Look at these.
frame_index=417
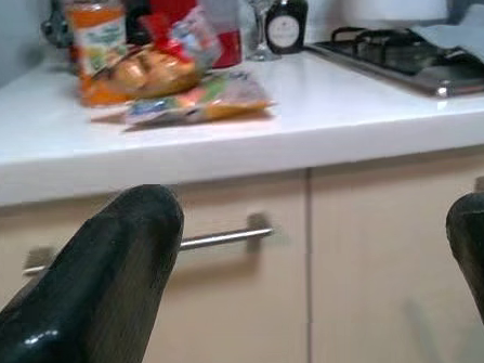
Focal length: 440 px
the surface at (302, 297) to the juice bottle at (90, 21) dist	12.9in
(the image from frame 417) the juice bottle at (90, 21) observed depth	16.2in
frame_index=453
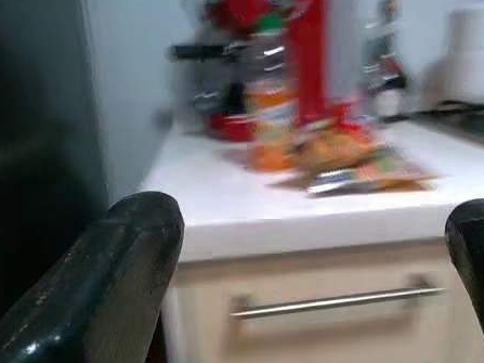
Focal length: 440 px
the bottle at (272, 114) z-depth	19.6in
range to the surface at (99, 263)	2.7in
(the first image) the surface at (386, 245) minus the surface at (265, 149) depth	2.9in
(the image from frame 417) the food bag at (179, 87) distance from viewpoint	14.0in
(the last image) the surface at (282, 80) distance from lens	19.6in
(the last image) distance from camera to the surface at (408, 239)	16.4in
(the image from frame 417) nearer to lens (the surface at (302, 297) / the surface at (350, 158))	the surface at (350, 158)
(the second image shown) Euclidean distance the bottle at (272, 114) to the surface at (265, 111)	0.4in
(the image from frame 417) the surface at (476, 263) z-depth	3.3in
